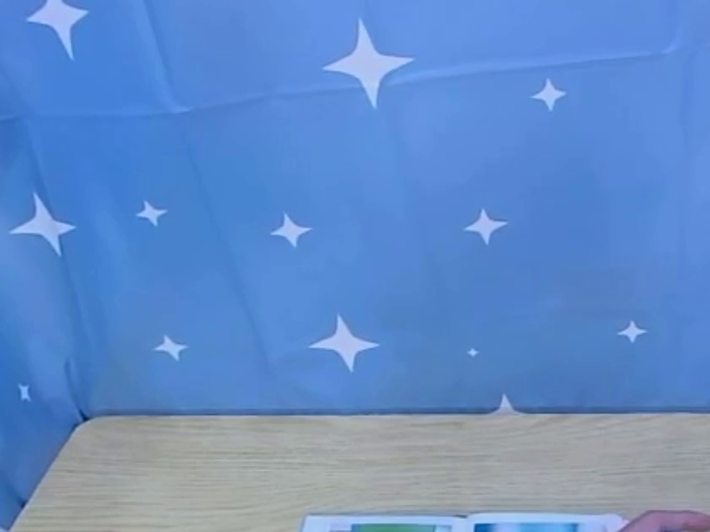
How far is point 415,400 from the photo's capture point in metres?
0.743

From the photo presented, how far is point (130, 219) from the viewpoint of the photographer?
0.685 m

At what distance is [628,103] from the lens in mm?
552

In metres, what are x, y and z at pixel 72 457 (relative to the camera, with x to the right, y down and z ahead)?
(-0.266, 0.203, 0.787)

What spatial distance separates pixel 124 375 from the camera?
0.798 metres

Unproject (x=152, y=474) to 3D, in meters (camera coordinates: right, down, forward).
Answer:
(-0.184, 0.214, 0.751)

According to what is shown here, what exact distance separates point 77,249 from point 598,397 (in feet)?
1.584

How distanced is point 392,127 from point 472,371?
10.13 inches

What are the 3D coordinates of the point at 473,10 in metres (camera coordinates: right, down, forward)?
(0.080, -0.189, 0.538)

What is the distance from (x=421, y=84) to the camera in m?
0.571

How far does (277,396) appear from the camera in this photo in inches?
30.17

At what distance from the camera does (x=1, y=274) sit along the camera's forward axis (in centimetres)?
73.2

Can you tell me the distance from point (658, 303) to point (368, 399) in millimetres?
285

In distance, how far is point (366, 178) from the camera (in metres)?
0.628

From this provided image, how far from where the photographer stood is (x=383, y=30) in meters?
0.556
